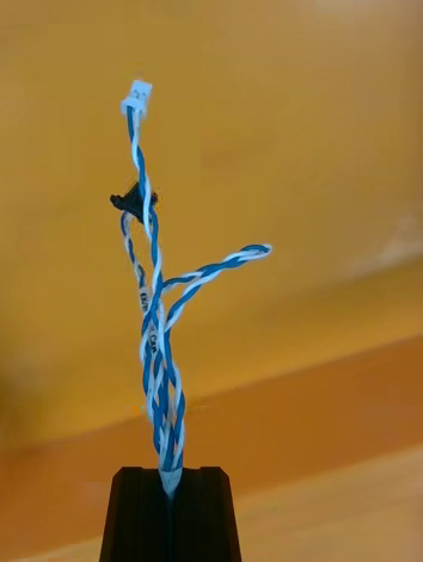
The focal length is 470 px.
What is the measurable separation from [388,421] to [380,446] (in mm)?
16

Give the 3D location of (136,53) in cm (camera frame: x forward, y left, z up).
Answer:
(18.9, 3.1, 9.5)

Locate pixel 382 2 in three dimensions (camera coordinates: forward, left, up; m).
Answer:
(0.198, -0.073, 0.118)

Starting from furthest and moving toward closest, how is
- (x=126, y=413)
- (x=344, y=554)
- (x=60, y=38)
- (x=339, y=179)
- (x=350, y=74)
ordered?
(x=344, y=554)
(x=126, y=413)
(x=339, y=179)
(x=350, y=74)
(x=60, y=38)

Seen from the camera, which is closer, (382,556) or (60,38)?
(60,38)

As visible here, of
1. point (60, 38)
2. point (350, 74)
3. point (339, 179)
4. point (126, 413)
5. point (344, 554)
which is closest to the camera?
point (60, 38)

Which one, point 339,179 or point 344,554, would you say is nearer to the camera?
point 339,179

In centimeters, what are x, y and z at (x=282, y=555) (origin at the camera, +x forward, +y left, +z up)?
(33.3, -4.7, -18.5)

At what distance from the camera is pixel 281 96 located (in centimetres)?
20.7

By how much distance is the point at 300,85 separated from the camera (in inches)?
8.12

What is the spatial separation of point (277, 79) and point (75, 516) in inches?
8.70

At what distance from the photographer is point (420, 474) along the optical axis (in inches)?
8.73

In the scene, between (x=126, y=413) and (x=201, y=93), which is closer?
(x=201, y=93)

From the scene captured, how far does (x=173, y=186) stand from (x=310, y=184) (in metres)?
0.065

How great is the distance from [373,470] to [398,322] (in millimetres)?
86

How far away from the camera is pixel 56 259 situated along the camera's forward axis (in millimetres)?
221

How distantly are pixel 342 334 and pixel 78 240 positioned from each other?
0.150 metres

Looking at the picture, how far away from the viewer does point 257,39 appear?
195 millimetres

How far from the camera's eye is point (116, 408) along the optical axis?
262 millimetres

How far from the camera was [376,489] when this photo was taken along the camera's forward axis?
221 millimetres

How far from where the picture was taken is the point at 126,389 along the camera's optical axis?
25.8 cm

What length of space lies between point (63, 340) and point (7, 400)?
0.158 ft

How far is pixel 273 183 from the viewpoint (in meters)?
0.223
